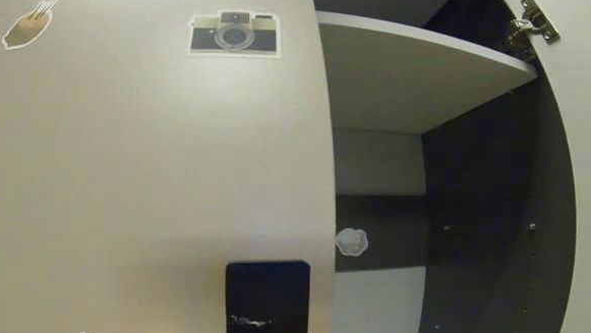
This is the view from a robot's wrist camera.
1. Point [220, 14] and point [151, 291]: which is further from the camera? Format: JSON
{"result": "point [220, 14]"}
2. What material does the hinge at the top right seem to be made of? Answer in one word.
Metal
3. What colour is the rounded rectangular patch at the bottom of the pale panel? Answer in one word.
Black
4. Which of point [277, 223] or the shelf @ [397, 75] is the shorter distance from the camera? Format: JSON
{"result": "point [277, 223]"}
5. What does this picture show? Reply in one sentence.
It shows an open cabinet with shelving inside, next to a pale panel with stickers on it, including one of a camera.
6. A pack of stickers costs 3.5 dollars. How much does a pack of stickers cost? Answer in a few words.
3.5 dollars
